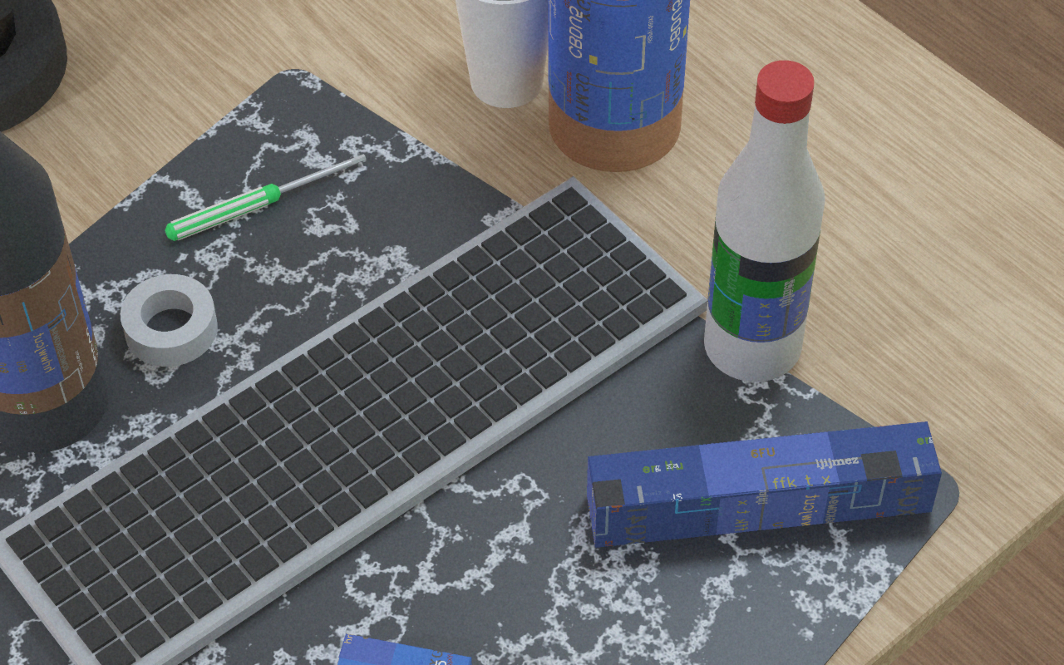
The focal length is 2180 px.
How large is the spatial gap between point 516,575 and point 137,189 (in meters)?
0.380

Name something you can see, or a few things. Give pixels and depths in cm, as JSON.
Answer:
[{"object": "box", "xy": [761, 484], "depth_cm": 122.0}]

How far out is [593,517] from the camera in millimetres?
1238

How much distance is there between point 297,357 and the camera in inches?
51.59

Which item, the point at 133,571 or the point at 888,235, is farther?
the point at 888,235

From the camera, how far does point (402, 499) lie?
1.250 meters

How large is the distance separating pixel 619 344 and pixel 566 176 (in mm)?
152

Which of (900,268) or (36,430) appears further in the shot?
(900,268)

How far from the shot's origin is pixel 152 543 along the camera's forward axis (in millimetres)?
1231

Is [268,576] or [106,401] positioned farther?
[106,401]

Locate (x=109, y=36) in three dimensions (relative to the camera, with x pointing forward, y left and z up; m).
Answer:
(1.495, 0.290, 0.203)

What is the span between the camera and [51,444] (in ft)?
4.206

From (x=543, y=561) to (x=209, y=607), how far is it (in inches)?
7.45

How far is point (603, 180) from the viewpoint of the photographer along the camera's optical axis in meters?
1.414

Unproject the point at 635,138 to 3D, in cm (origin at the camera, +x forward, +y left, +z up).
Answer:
(139.5, -6.6, 12.4)

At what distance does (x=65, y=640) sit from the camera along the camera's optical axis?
119.6cm

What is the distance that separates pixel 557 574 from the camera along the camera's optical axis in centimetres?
123.5

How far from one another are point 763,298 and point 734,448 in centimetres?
8.8
